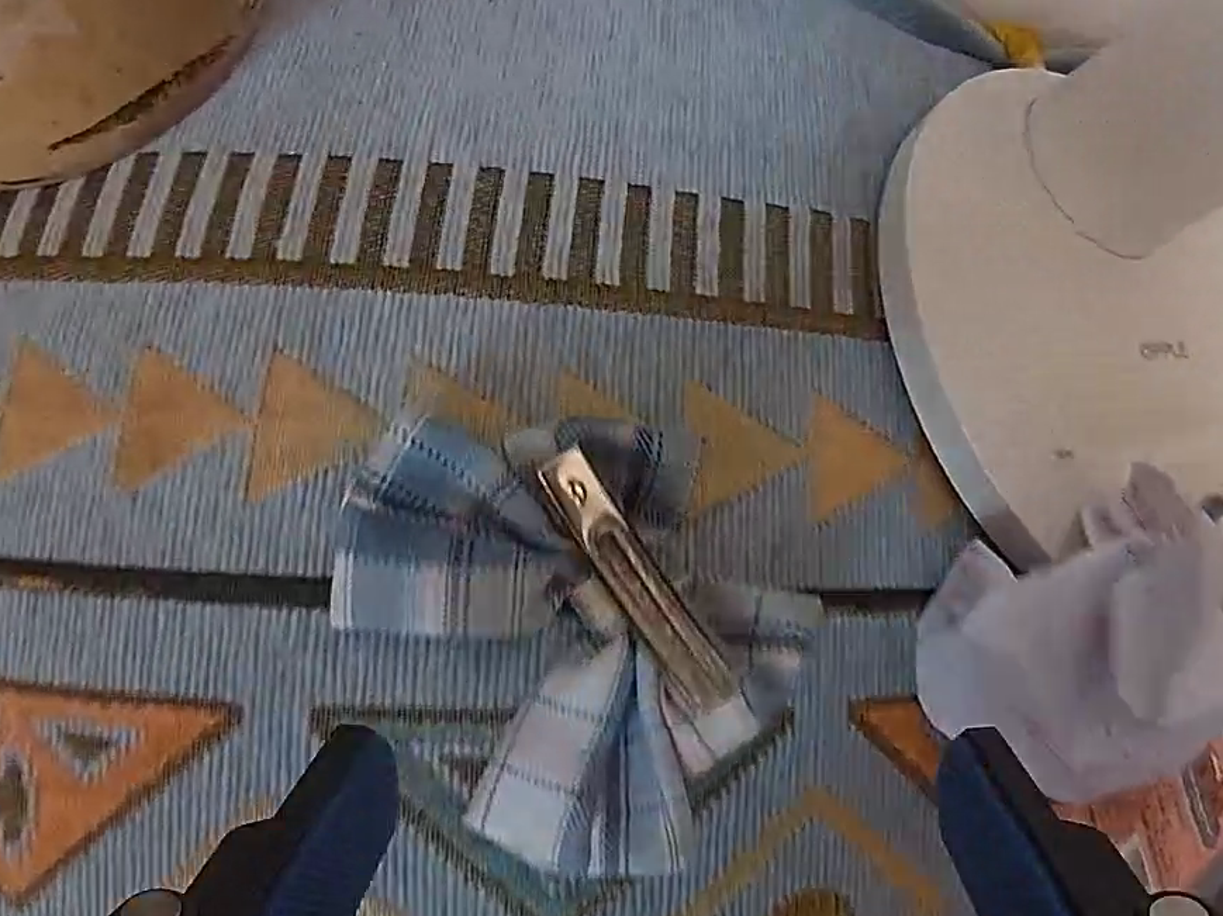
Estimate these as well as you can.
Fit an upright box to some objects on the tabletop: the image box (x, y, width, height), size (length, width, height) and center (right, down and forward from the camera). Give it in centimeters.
plaid bow hair clip: [331, 416, 491, 462]; [8.0, 6.4, 1.7]; [-0.7, 2.6, 14.0] cm

